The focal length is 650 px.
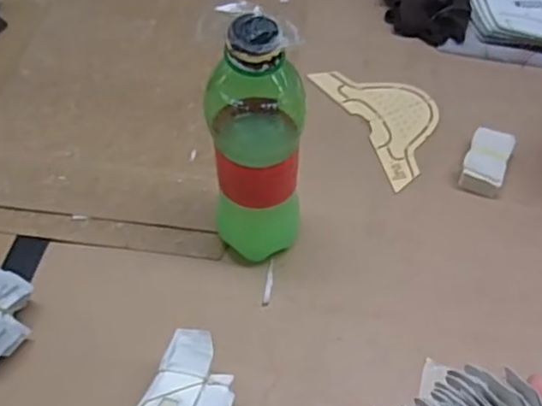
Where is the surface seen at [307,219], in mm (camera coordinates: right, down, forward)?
(31, 13, 522)

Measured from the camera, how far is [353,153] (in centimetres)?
56.1

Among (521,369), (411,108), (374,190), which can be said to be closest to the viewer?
(521,369)

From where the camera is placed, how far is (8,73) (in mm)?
621

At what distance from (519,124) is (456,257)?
0.551 feet

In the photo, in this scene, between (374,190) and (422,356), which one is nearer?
(422,356)

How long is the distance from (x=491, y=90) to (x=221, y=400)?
1.293 ft

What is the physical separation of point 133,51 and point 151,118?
88 millimetres

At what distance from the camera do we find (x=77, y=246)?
519mm

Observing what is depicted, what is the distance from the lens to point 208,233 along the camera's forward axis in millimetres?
520

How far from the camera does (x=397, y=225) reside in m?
0.512

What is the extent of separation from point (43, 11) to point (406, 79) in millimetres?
356

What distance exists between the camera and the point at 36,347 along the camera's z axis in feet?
1.532

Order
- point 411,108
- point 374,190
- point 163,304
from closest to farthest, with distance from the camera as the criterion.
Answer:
point 163,304 → point 374,190 → point 411,108

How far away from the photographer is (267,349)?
45.7 centimetres

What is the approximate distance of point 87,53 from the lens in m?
0.638

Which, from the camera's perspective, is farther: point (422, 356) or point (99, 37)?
point (99, 37)

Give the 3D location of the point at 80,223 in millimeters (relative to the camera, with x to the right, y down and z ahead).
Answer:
(-143, 17, 527)

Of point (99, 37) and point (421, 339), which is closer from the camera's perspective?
point (421, 339)

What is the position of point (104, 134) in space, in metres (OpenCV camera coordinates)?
(-0.136, -0.056, 0.575)

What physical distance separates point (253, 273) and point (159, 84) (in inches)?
8.35

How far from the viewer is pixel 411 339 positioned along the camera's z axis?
45.2cm

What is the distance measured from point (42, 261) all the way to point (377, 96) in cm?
31.7
